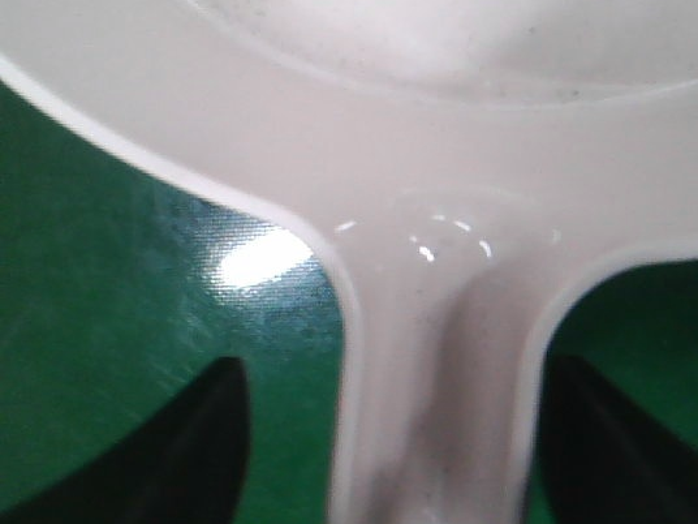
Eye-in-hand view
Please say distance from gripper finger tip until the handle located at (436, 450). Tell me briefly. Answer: I estimate 2.3 centimetres.
